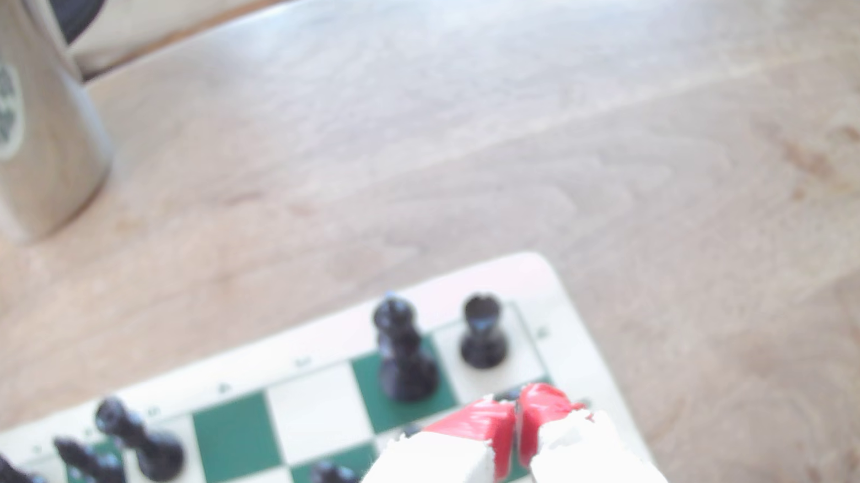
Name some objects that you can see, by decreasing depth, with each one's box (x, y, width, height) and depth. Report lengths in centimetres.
- black chess piece: [460, 294, 48, 75], 26.9 cm
- black chess piece: [373, 296, 66, 105], 26.0 cm
- black chess piece: [95, 397, 89, 85], 24.7 cm

